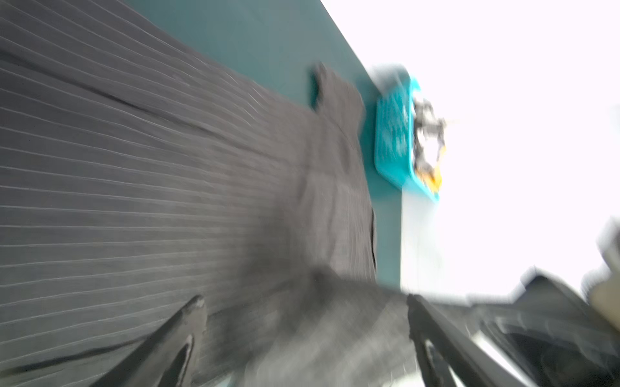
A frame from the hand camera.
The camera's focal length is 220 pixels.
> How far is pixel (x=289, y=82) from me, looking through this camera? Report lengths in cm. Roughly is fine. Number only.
35
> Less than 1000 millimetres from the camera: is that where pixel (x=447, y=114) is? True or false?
True.
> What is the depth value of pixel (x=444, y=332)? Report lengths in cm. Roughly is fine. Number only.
8
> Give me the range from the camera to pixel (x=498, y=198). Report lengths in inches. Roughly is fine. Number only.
25
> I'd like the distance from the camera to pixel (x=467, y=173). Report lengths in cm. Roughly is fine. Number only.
69
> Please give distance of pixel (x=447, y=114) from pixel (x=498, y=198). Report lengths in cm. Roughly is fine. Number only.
29
